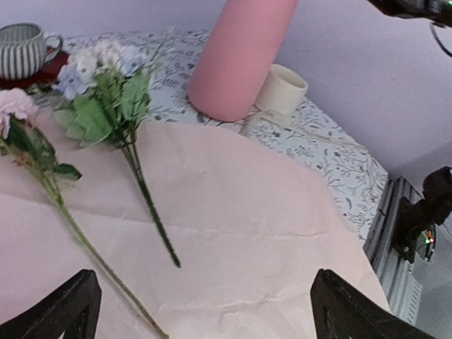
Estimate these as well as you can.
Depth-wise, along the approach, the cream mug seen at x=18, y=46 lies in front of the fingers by 0.271 meters.
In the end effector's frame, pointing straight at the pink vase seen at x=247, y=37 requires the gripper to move up.
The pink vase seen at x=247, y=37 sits 0.338 meters from the gripper's fingertips.
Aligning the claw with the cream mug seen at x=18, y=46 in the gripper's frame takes 0.277 meters left and 0.107 meters up.
